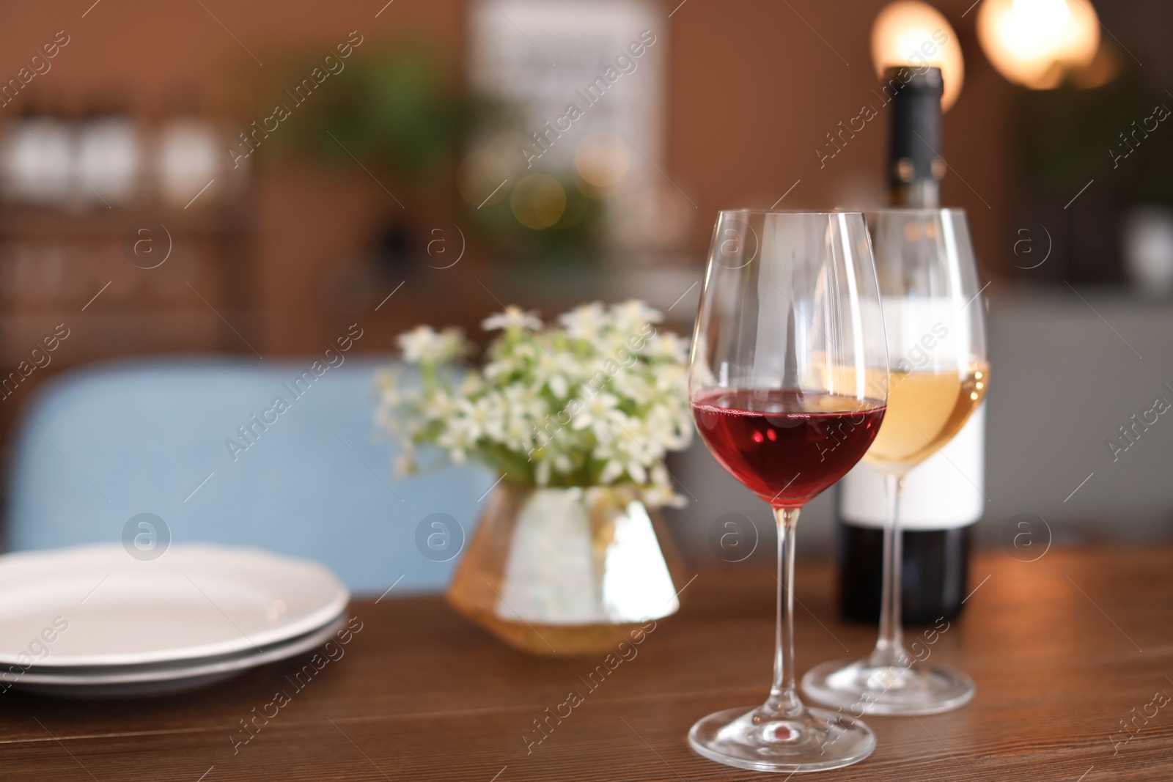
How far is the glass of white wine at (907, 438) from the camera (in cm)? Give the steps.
Opposite edges: (907, 211), (882, 715)
Actual span ≈ 24.6 cm
Span in pixels = √((907 - 882)² + (715 - 211)²) = 505 px
Focal length ≈ 2820 px
Distance = focal length · actual span / span in pixels = 2820 · 24.6 / 505 = 137.4 cm
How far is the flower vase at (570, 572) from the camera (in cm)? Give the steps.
Opposite edges: (446, 594), (677, 595)
Actual span ≈ 11.6 cm
Span in pixels = √((677 - 446)² + (595 - 594)²) = 231 px
Distance = focal length · actual span / span in pixels = 2820 · 11.6 / 231 = 141.6 cm
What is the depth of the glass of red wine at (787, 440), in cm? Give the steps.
Opposite edges: (787, 213), (787, 771)
Actual span ≈ 25.3 cm
Span in pixels = 771 - 213 = 558 px
Distance = focal length · actual span / span in pixels = 2820 · 25.3 / 558 = 127.9 cm
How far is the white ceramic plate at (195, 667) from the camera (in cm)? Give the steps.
Opposite edges: (0, 682), (336, 633)
Actual span ≈ 15.9 cm
Span in pixels = √((336 - 0)² + (682 - 633)²) = 340 px
Distance = focal length · actual span / span in pixels = 2820 · 15.9 / 340 = 131.9 cm
